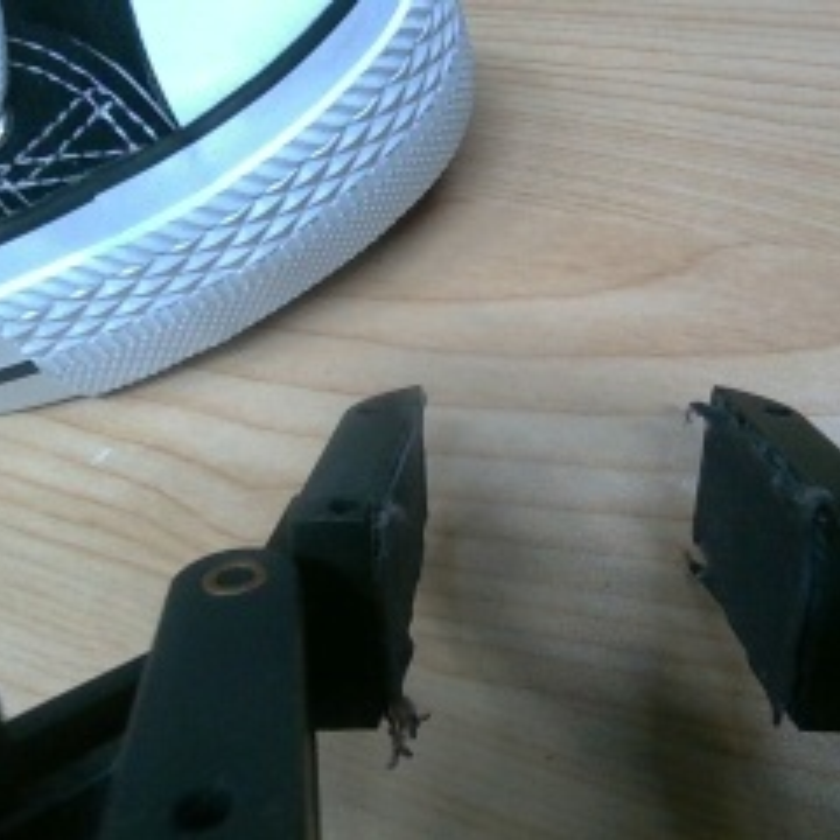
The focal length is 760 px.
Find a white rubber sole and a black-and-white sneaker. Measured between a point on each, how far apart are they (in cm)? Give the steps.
White rubber sole: pixel (138, 281), depth ≈ 11.1 cm
Black-and-white sneaker: pixel (64, 180), depth ≈ 10.5 cm
Offset in the image plane ≈ 1.5 cm
Depth offset = 11.1 - 10.5 = 0.6 cm
Straight-line distance = sqrt(offset in the image plane^2 + depth offset^2) = sqrt(1.5^2 + 0.6^2) = 1.6 cm
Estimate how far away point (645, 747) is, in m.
0.10
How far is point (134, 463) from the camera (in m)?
0.12
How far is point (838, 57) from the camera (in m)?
0.16
